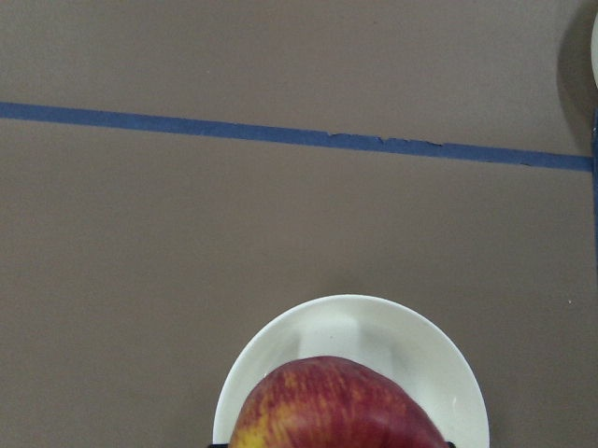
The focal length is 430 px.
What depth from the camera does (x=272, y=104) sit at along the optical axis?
26.3 cm

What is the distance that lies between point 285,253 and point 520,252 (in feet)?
0.450

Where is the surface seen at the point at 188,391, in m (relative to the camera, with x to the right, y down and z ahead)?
(-0.060, 0.089, 0.233)

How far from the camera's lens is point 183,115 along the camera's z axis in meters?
0.259

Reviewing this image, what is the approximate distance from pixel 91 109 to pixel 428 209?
20.8cm

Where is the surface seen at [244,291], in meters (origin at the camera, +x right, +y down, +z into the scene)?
(-0.031, 0.037, 0.243)

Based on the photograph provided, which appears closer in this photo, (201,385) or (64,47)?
(201,385)

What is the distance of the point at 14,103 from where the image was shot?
0.257 m

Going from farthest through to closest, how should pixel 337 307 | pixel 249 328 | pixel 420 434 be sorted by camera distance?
pixel 249 328, pixel 337 307, pixel 420 434

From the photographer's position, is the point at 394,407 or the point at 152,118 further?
the point at 152,118

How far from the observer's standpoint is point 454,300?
24.7 cm

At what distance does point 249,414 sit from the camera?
169 millimetres

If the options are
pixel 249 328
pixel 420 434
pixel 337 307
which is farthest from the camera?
pixel 249 328

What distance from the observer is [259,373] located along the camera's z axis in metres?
0.217

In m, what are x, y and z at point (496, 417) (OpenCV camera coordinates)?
(0.108, 0.105, 0.237)

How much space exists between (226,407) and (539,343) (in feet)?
0.576

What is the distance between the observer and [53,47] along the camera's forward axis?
264 mm

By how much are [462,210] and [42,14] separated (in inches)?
11.12

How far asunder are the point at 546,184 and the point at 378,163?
10.2 centimetres

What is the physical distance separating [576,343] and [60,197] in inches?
12.02

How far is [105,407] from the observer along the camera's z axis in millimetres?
230

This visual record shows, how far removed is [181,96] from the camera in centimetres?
26.1

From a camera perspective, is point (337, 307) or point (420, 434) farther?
point (337, 307)
